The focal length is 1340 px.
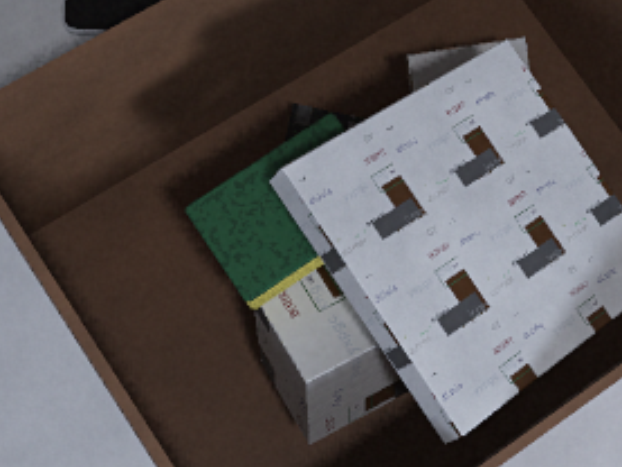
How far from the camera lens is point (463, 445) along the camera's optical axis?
88.2cm

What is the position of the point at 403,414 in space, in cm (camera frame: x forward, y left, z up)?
(88.6, -6.1, -11.8)

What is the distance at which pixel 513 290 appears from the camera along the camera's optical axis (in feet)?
2.311

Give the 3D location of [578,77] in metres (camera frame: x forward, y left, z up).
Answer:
(0.957, -0.193, 0.113)

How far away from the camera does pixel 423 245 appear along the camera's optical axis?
0.695m

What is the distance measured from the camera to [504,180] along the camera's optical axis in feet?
2.374

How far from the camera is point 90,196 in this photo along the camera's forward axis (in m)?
0.911

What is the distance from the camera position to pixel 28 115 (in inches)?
29.04

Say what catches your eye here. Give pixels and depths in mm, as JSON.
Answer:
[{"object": "box", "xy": [470, 236], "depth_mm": 706}]

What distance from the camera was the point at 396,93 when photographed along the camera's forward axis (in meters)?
0.946

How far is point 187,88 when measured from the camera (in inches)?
33.05
